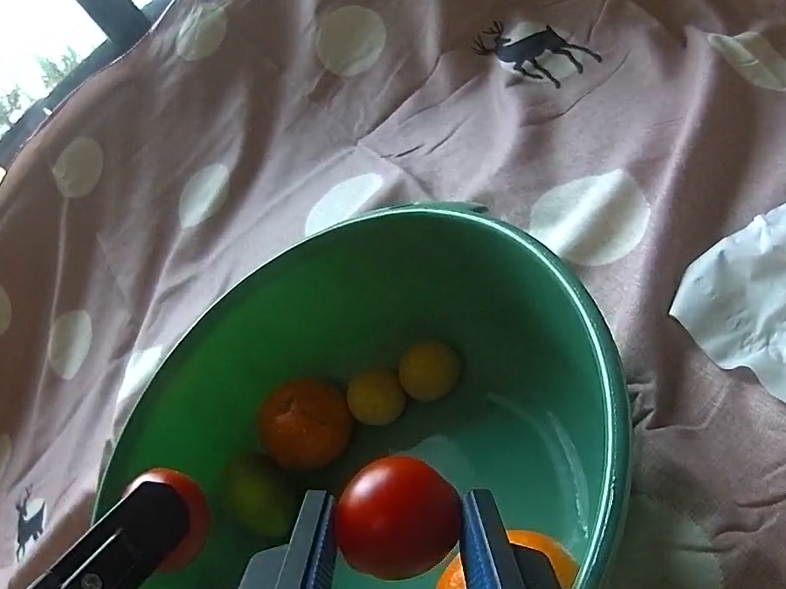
Were the tomato at (x=399, y=515) and the orange at (x=302, y=421) placed side by side, the wider one would be the orange.
The way the tomato at (x=399, y=515) must go, vertically in the frame, to land at the green bowl at (x=534, y=424) is up.
Left/right direction to push the cloth at (x=312, y=81) to the green bowl at (x=534, y=424): right.
